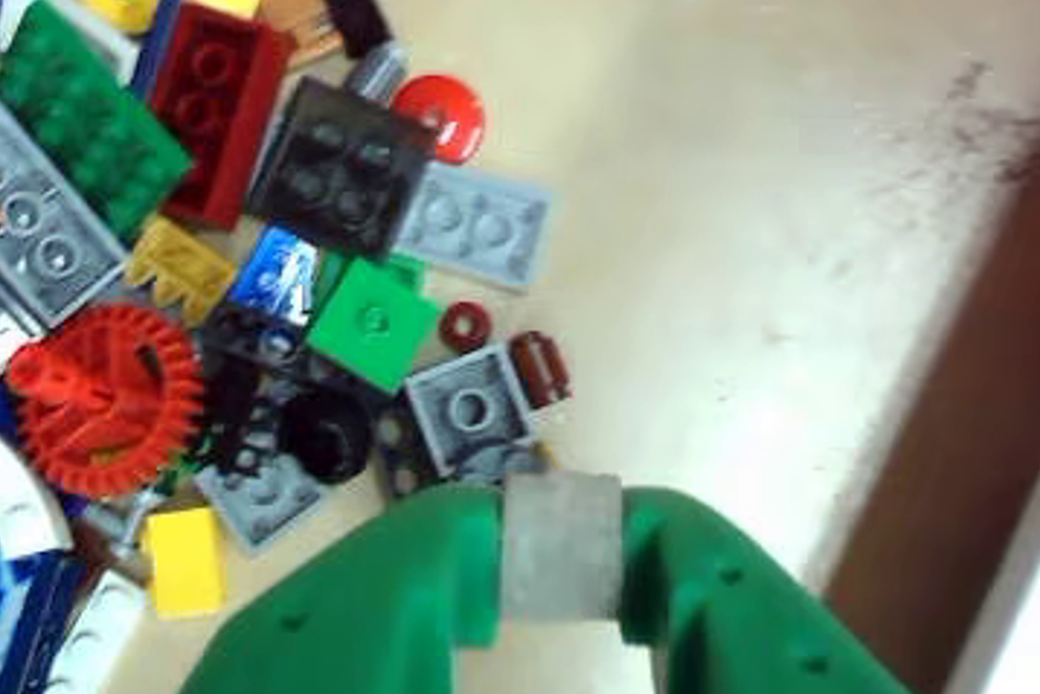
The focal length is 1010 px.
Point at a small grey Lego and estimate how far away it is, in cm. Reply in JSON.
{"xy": [556, 544], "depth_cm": 11.8}
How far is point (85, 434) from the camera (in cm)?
17.2
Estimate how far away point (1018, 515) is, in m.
0.182
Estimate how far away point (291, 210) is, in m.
0.179
